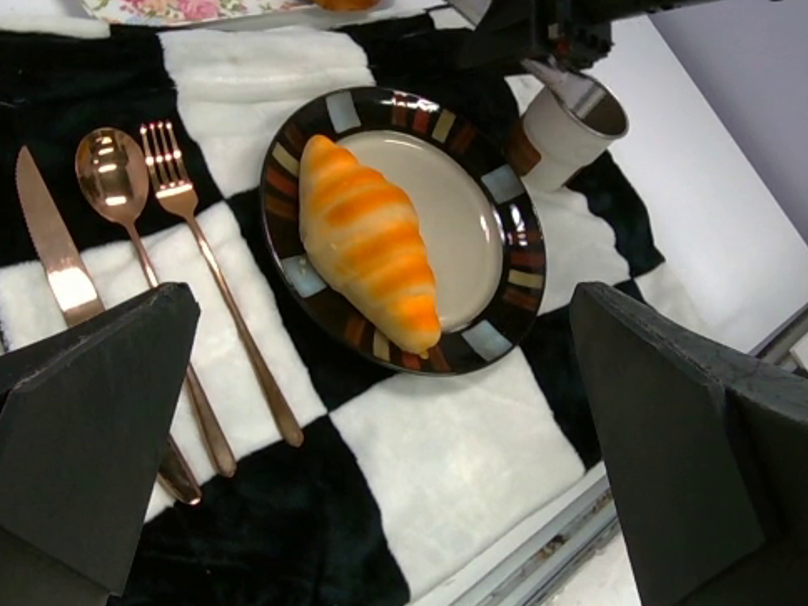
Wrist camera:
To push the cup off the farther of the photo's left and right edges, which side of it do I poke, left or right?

right

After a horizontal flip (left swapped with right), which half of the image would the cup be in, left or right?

left

